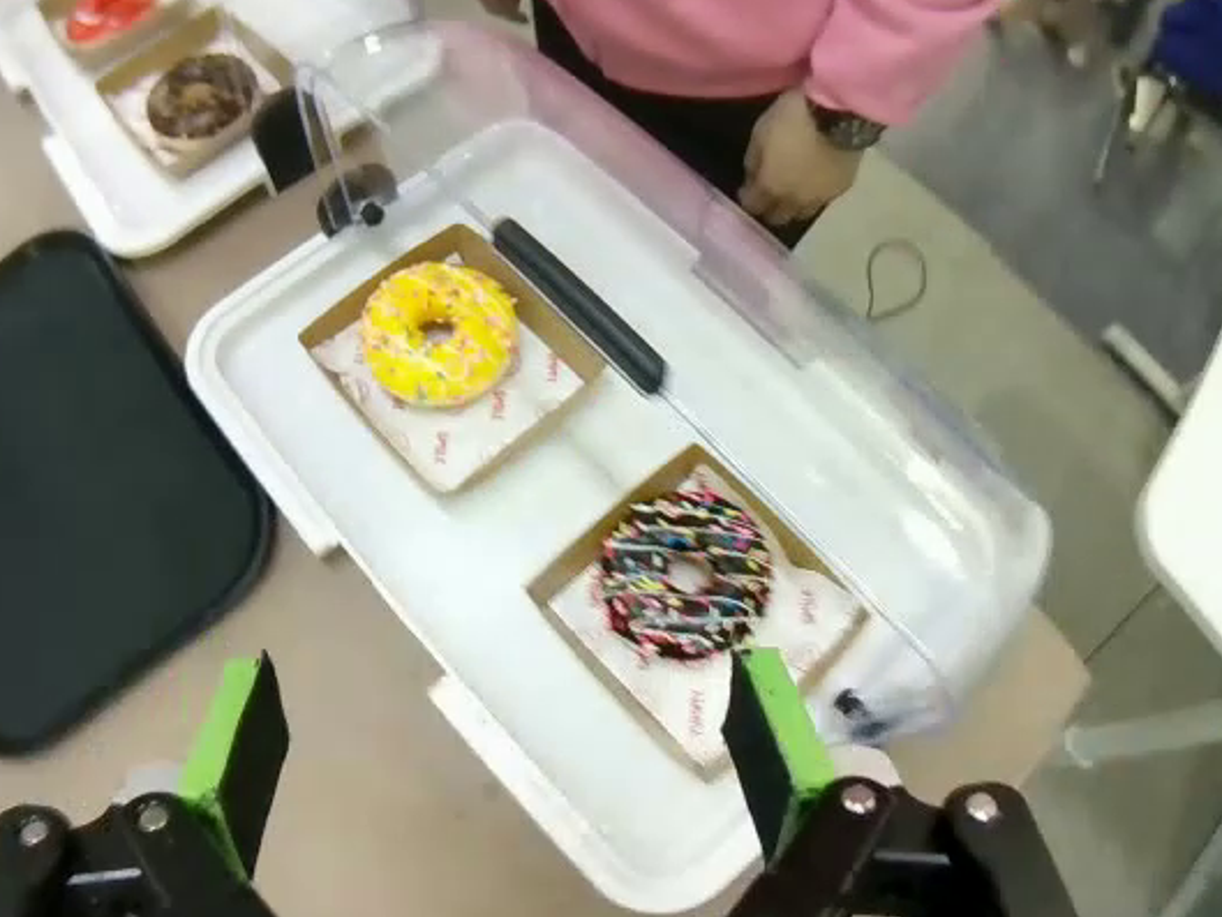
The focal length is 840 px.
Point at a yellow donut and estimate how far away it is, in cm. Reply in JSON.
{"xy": [426, 368], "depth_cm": 47.7}
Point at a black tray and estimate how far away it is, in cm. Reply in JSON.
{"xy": [65, 516], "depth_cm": 47.3}
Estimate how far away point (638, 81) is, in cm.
66.8
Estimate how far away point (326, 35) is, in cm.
45.5
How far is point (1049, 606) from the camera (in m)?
1.236
